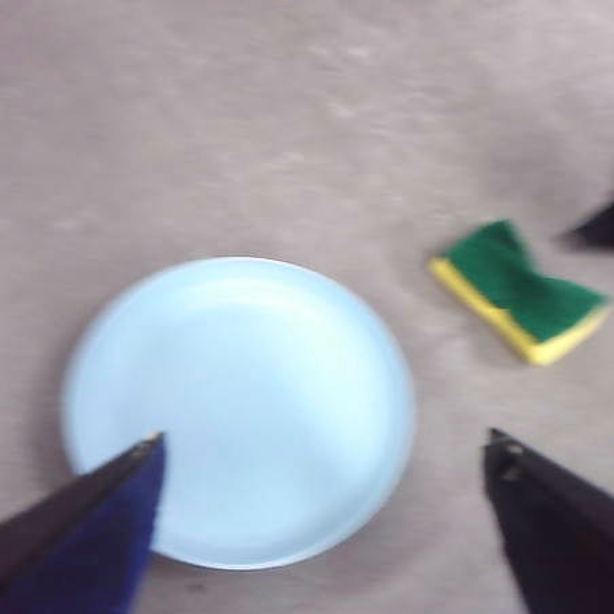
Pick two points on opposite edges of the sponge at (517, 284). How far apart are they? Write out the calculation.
Physical span ≈ 11.3 cm
Endpoints: (464, 236), (580, 342)
Span in the image = sqrt((580 - 464)^2 + (342 - 236)^2) = 157 px
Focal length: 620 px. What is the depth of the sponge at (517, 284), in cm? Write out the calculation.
Distance = focal length * physical span / span in the image = 620 * 11.3 / 157 = 44.6 cm
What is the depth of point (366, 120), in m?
0.556
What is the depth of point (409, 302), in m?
0.453
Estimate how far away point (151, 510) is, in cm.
11.9
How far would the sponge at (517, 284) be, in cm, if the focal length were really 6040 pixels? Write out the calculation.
Distance = focal length * physical span / span in the image = 6040 * 11.3 / 157 = 434.7 cm
